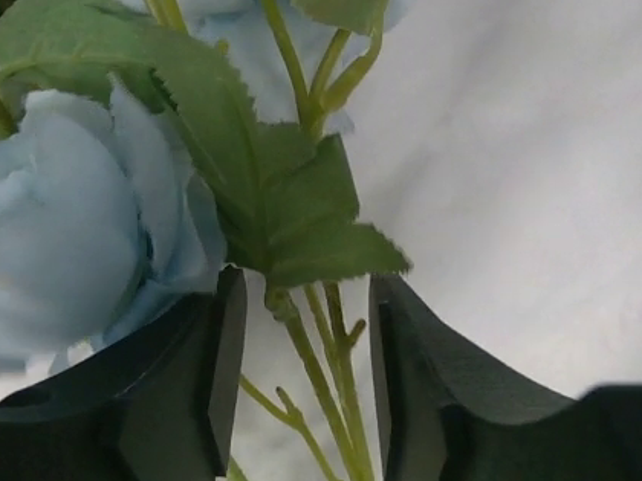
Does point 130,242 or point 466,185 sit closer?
point 130,242

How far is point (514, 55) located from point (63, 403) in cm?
14.4

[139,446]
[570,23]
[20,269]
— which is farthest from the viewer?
[570,23]

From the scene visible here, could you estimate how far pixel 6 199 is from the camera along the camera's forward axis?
0.335 feet

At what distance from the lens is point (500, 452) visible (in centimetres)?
4.6

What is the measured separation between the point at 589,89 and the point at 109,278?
0.139 m

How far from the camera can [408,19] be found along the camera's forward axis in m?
0.158

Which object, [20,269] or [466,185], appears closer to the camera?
[20,269]

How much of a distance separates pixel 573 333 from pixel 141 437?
0.525 ft

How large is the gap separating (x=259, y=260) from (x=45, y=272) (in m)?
0.045

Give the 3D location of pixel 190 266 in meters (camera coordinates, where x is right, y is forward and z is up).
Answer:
(-0.025, 0.116, -0.005)

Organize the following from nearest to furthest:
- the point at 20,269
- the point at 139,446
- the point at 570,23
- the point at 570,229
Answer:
1. the point at 139,446
2. the point at 20,269
3. the point at 570,23
4. the point at 570,229

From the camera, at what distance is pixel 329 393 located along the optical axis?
0.587ft

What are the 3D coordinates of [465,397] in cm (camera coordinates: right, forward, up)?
(1.7, 7.1, -1.9)

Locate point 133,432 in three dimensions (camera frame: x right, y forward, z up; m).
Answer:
(-0.021, 0.068, -0.022)

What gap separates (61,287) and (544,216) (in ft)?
0.448

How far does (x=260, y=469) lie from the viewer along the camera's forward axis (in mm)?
200

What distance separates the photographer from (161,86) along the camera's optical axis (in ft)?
0.381

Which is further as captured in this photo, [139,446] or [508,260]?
[508,260]

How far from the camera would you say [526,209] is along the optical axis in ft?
0.584

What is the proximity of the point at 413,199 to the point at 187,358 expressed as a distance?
99mm

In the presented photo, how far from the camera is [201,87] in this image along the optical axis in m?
0.113

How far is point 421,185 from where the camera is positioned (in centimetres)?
17.3
